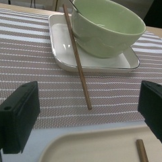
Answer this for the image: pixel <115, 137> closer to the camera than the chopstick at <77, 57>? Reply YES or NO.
YES
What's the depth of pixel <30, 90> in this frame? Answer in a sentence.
The z-distance from the camera to pixel <30, 90> is 8.8cm.
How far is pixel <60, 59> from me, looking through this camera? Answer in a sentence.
From the viewpoint of this photo, pixel <60, 59> is 22.6cm away.
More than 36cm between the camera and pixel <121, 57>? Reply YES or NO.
NO
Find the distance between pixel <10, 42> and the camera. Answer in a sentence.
In this image, the depth of pixel <10, 42> is roughly 22.4cm.
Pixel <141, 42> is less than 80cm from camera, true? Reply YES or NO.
YES
